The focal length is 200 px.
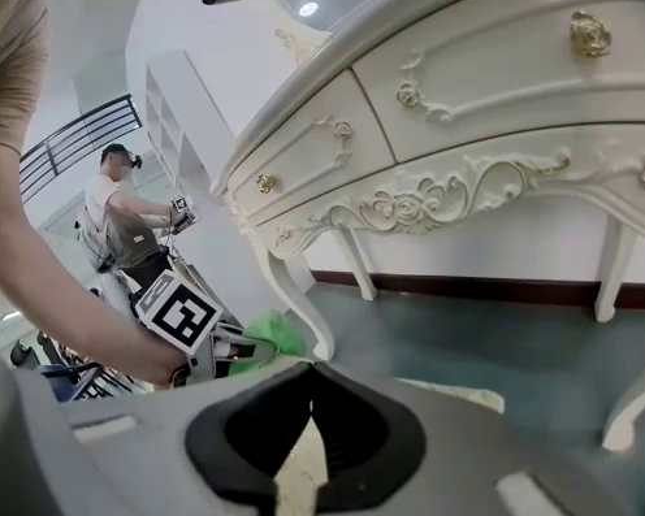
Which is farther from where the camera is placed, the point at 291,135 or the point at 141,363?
the point at 291,135

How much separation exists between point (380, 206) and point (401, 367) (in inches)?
24.48

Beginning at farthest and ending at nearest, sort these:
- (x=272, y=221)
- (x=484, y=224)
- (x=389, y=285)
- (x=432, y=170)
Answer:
1. (x=389, y=285)
2. (x=484, y=224)
3. (x=272, y=221)
4. (x=432, y=170)

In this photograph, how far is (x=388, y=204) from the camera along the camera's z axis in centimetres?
23.8

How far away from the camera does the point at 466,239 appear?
1.946 ft

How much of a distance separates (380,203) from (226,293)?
3.347 ft

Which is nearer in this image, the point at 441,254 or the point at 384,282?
the point at 441,254

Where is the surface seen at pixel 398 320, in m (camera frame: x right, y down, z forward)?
(0.328, 0.266, 0.790)

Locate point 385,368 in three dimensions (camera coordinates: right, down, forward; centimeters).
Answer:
(23.4, 40.2, 64.2)

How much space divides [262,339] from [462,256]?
71.1 centimetres

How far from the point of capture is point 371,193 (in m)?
0.245

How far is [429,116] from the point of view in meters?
0.153

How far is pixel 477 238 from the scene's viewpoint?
562mm

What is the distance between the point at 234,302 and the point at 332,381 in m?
1.102

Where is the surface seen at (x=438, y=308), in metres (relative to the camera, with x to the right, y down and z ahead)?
(0.481, 0.205, 0.729)

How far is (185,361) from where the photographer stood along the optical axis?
0.176 metres

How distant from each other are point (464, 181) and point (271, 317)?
0.324 metres

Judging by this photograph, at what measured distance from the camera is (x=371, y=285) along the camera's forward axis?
926 millimetres

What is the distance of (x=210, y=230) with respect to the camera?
963 millimetres

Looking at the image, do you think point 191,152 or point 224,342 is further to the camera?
point 191,152

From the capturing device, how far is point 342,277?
117.0cm

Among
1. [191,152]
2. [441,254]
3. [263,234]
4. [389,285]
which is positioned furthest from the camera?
[191,152]

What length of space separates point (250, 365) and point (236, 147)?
1.212ft
